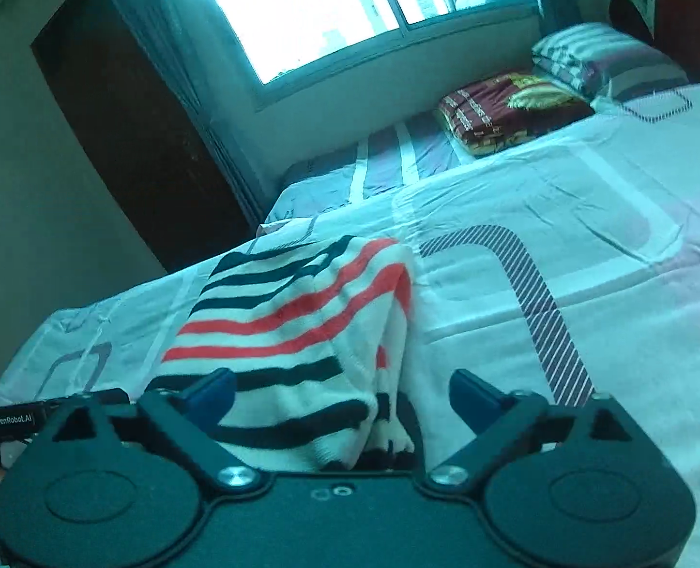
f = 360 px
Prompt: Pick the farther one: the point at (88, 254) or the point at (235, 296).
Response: I think the point at (88, 254).

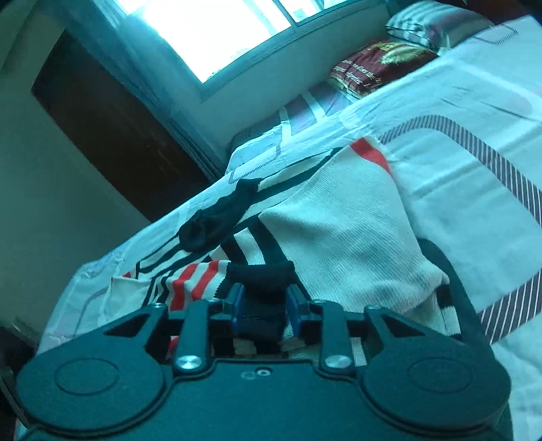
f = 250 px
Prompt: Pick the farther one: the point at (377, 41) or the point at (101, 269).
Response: I think the point at (377, 41).

